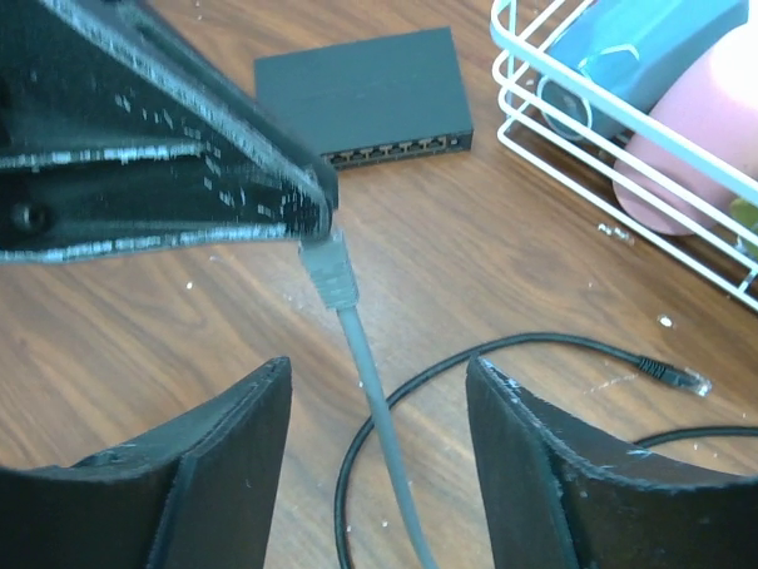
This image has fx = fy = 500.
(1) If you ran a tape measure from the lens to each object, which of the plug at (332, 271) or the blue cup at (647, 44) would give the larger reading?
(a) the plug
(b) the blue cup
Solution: b
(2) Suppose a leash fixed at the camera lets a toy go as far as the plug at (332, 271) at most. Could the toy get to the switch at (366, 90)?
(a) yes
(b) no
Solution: b
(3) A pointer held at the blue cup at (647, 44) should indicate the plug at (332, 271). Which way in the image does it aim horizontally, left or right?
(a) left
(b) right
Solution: a
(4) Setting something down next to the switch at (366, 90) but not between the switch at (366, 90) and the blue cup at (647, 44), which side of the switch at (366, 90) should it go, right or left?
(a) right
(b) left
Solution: b
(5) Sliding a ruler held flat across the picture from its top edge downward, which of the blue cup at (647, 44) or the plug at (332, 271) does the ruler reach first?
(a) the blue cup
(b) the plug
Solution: a
